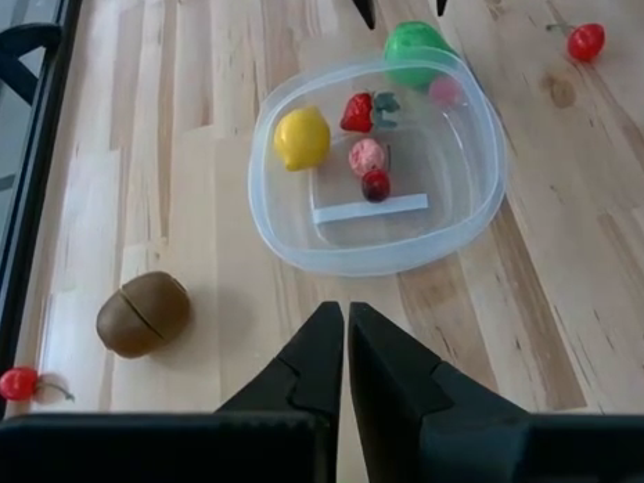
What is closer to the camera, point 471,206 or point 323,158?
point 471,206

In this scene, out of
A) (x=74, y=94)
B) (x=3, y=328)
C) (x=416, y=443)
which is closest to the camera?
(x=416, y=443)

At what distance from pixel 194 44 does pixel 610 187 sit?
401mm

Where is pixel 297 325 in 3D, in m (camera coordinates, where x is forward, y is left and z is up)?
(0.312, 0.018, -0.059)

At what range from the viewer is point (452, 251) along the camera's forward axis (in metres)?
0.306

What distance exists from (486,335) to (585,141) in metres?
0.157

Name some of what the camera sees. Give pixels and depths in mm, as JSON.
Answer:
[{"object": "yellow lemon", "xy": [301, 137], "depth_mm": 342}]

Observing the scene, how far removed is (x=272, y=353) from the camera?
30.8 cm

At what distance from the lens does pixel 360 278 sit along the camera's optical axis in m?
0.316

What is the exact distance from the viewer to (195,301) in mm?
340

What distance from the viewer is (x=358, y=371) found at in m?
0.089

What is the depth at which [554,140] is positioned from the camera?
32.5 cm

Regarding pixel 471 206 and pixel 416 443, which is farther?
pixel 471 206

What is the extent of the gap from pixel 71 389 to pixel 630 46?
0.494 meters

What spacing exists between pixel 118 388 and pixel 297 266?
0.162 m

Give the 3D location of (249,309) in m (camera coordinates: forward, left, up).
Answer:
(0.323, 0.052, -0.049)

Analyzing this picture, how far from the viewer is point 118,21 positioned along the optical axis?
20.54 inches

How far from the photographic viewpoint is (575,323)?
27.1cm
